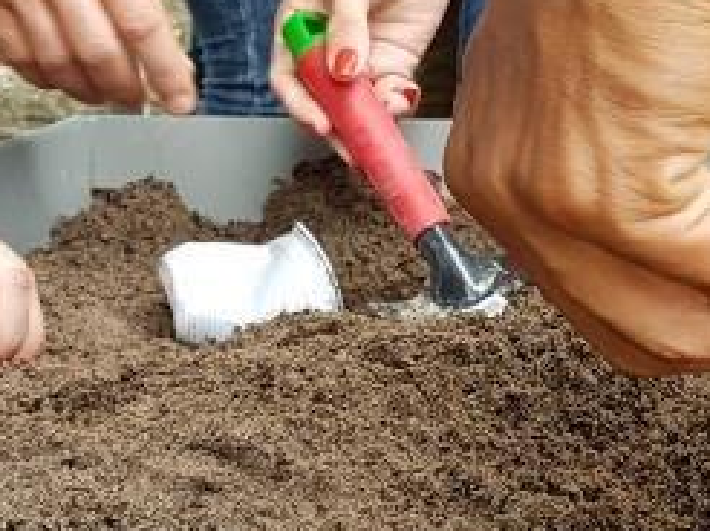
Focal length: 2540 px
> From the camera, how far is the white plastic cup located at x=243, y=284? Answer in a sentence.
From where the picture was taken, the white plastic cup located at x=243, y=284 is about 104.6 centimeters away.
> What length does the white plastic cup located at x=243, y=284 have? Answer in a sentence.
From one end to the other, the white plastic cup located at x=243, y=284 is roughly 6.9 centimeters.
